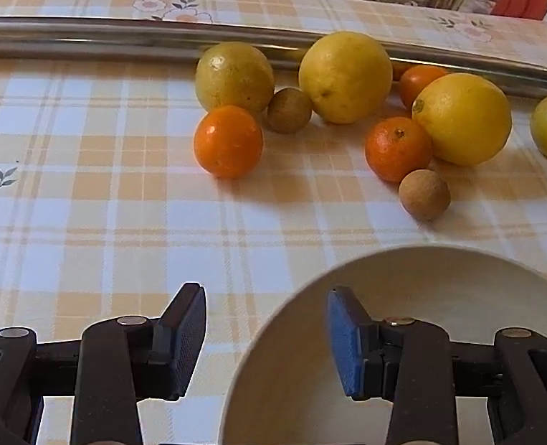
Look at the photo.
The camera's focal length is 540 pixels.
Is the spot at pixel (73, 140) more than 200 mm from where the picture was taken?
Yep
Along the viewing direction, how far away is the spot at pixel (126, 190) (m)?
0.267 m
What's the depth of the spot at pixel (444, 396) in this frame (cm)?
7.7 cm
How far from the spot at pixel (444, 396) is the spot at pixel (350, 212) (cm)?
21.0 cm
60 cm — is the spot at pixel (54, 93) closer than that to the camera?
Yep
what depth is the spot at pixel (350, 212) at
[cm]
28.4 cm
